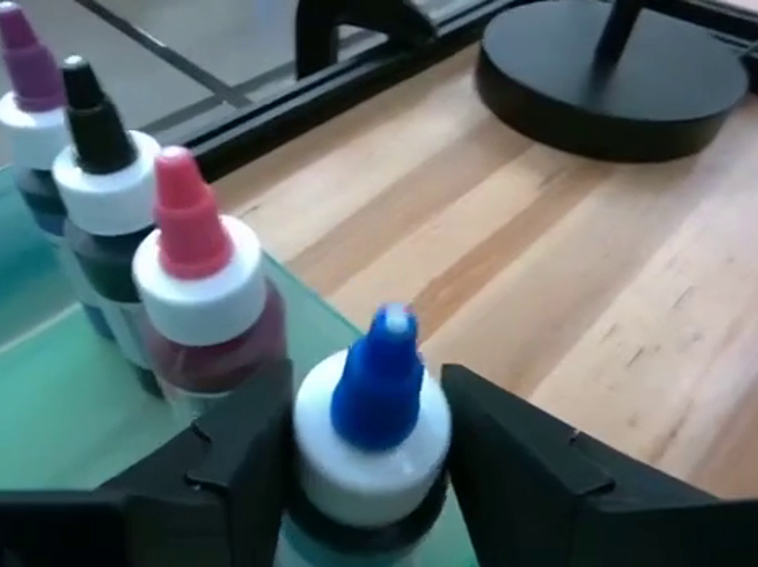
What three-part shift, in the hand's frame, reaches the bottle @ (214,303) (centimetres)?
left by 3.3 centimeters, then up by 1.8 centimeters, then forward by 0.1 centimeters
